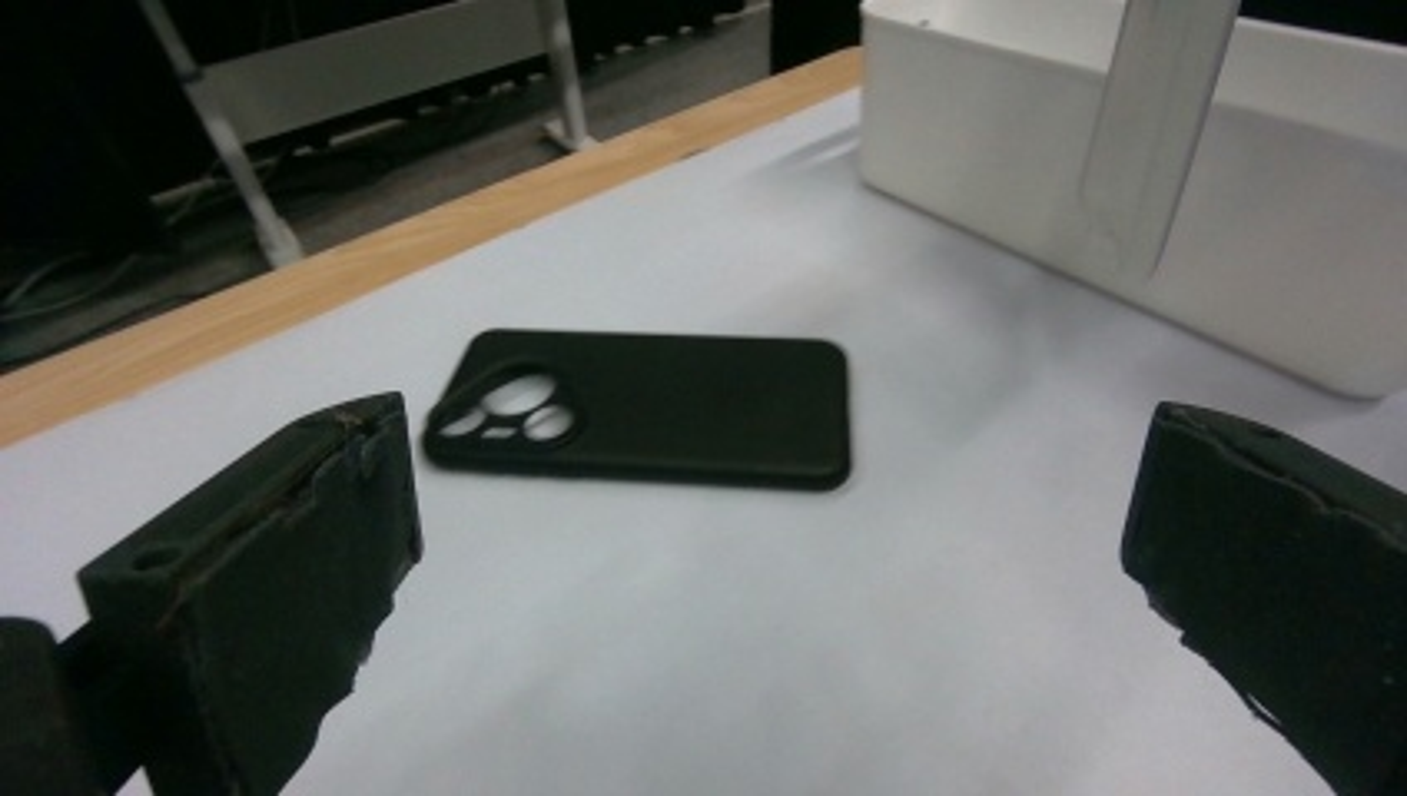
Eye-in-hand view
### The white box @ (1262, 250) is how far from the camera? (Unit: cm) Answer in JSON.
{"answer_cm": 27}

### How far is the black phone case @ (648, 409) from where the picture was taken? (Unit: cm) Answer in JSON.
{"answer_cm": 28}

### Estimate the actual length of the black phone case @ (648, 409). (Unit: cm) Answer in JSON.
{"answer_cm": 16}

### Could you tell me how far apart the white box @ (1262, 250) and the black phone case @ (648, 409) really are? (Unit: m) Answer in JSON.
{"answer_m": 0.24}

